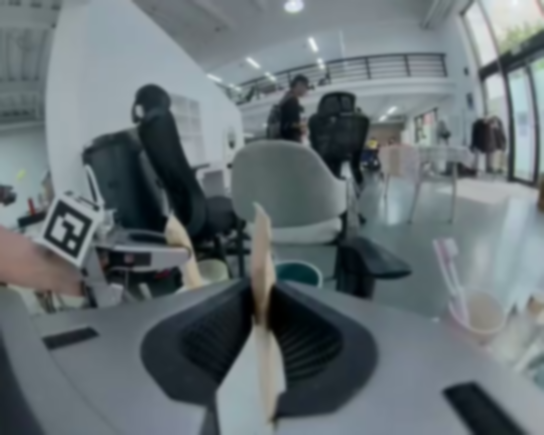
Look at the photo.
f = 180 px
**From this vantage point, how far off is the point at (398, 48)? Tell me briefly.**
Looks like 126.9 inches.

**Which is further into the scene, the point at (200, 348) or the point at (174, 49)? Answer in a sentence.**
The point at (174, 49) is farther.

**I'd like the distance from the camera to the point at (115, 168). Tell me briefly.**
Estimated at 35.2 inches.

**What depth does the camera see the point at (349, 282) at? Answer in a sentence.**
Its depth is about 7.4 inches.

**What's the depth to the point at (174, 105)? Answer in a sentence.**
I'd estimate 87.2 inches.

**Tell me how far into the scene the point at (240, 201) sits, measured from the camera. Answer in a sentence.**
It's 24.3 inches away.

